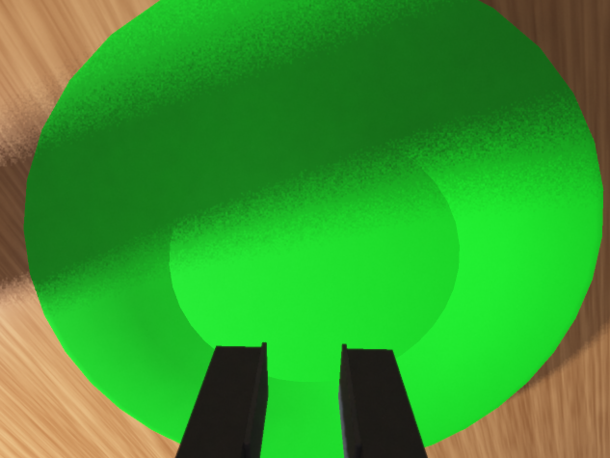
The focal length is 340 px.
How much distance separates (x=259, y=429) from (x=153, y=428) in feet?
0.492

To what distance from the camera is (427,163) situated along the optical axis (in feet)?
0.478

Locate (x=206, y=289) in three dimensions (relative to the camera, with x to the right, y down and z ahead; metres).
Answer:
(-0.050, 0.031, 0.170)

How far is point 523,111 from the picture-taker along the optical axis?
126mm

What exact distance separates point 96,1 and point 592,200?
20.6 cm

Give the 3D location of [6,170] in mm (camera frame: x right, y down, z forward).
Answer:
(-131, -26, 147)

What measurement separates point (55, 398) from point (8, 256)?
0.318 ft

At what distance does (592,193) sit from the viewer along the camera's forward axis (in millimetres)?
136

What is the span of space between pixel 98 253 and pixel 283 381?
120 mm

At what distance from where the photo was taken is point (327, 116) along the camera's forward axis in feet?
0.446

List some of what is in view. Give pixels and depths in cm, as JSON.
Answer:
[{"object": "plate", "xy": [314, 207], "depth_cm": 15.4}]

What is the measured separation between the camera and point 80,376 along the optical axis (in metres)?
0.196

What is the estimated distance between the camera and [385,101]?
5.17 inches

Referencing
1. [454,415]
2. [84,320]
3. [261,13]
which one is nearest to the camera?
[261,13]

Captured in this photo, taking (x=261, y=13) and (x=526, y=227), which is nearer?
(x=261, y=13)

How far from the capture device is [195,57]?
4.62 inches

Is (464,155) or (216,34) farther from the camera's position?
(464,155)

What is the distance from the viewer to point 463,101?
0.128m
